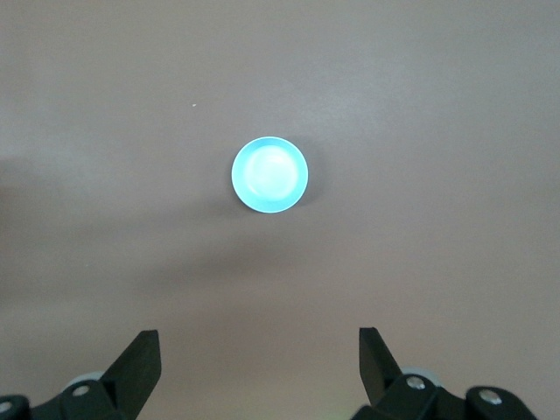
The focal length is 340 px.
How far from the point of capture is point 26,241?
0.604 m

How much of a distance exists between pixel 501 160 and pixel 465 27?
0.225m

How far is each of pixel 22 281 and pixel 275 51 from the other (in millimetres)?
610

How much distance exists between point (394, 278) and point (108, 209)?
1.708 feet

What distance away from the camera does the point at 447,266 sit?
600mm

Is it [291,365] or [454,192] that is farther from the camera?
[291,365]

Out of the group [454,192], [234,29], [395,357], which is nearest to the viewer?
[234,29]

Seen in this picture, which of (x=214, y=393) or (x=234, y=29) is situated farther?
(x=214, y=393)

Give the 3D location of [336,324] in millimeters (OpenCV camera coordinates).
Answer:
(100, 207, 621)

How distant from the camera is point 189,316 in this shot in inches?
24.48

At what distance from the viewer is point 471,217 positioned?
23.02 inches

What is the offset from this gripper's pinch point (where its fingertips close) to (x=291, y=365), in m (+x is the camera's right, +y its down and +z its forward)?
(0.029, 0.230, 0.471)

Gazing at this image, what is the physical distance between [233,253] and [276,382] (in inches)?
10.48

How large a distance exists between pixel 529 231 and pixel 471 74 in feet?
0.949

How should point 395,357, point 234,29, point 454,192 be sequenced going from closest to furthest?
point 234,29 → point 454,192 → point 395,357

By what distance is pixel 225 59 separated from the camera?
549 mm

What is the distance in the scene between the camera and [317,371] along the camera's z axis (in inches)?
25.05

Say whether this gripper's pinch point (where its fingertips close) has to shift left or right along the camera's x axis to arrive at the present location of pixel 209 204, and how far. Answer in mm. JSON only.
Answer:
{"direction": "left", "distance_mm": 115}

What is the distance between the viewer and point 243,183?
0.568 m

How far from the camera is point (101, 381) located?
113mm

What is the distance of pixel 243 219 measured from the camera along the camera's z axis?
59.2 centimetres

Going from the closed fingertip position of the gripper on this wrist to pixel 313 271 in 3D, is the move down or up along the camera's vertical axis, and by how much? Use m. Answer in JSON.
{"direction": "down", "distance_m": 0.048}

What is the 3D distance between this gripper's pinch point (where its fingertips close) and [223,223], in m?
0.441

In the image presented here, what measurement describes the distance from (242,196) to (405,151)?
0.283m

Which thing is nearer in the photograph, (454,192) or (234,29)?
(234,29)

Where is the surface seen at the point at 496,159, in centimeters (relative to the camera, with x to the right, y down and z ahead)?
(36.2, -8.7, 56.7)

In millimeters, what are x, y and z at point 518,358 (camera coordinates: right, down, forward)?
(442, 275, 627)
